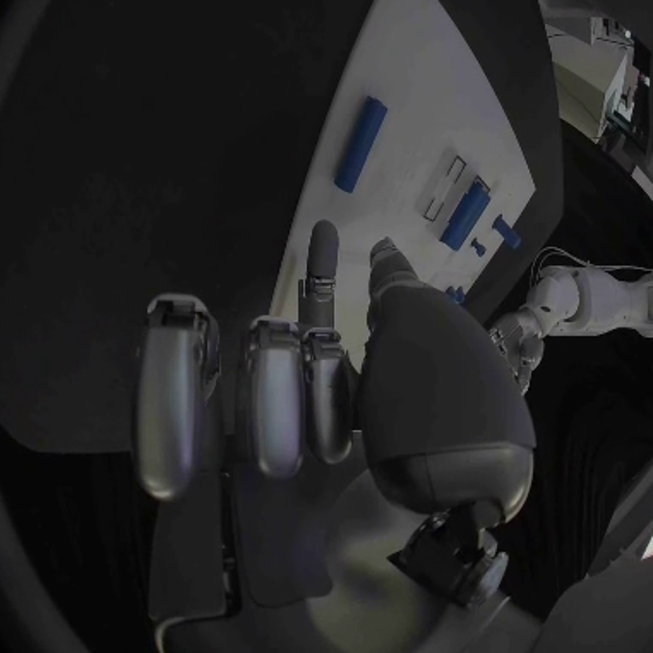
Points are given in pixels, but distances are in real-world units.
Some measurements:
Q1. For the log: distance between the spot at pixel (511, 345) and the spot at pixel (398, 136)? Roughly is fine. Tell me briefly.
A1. About 38 centimeters apart.

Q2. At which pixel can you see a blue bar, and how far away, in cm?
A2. (360, 141), 12 centimeters

